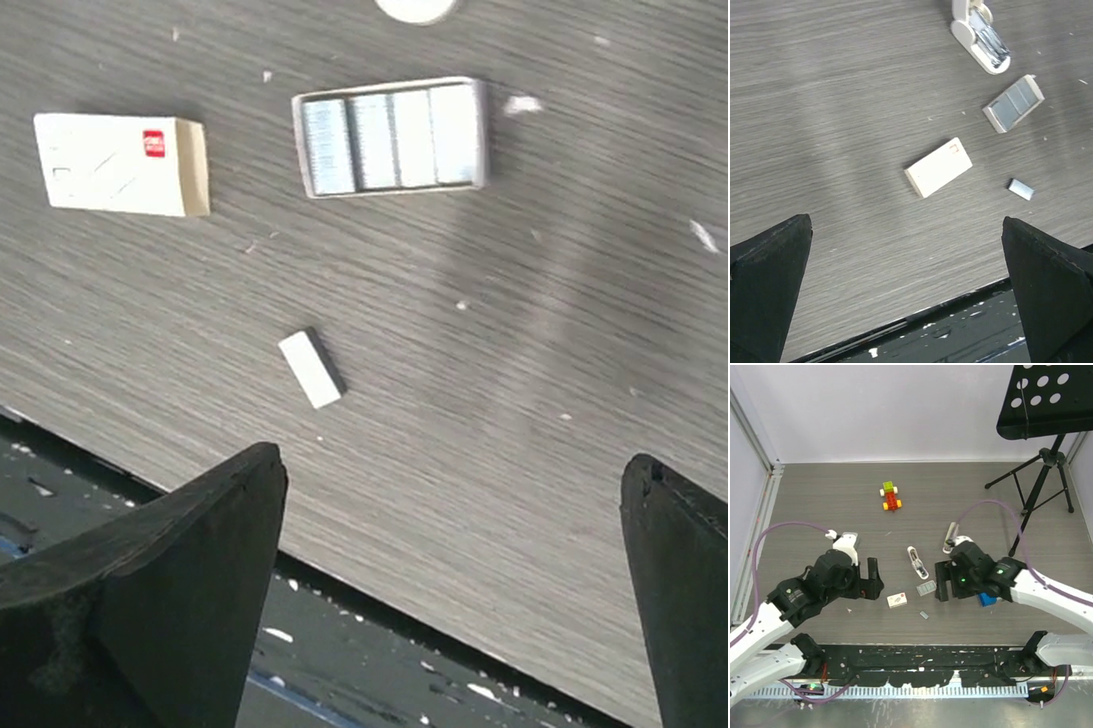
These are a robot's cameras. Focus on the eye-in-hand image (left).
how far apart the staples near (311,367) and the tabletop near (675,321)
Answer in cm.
12.4 centimeters
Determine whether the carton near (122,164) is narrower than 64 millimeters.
yep
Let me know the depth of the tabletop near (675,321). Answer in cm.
20.7 centimeters
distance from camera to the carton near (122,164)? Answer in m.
0.226 meters
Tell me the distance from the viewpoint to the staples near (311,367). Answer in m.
0.244 meters
